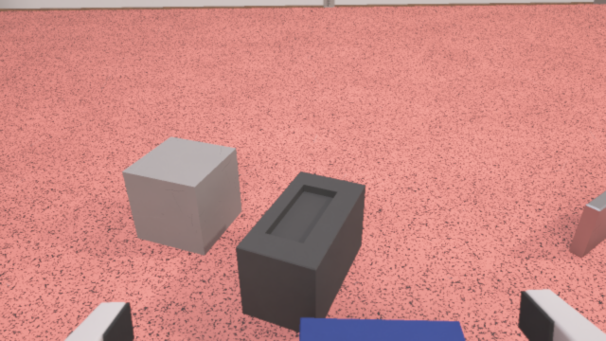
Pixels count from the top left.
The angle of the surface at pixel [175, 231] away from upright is 0 deg.
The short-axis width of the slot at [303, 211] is 0.8 in.
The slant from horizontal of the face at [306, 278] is 90 deg.
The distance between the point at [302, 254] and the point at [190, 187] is 3.0 in.
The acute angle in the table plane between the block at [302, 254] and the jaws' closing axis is 66 deg.
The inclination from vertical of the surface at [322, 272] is 0 deg.
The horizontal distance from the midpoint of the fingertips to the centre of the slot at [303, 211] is 3.9 in.
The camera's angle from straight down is 60 deg.
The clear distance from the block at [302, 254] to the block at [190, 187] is 1.6 in.
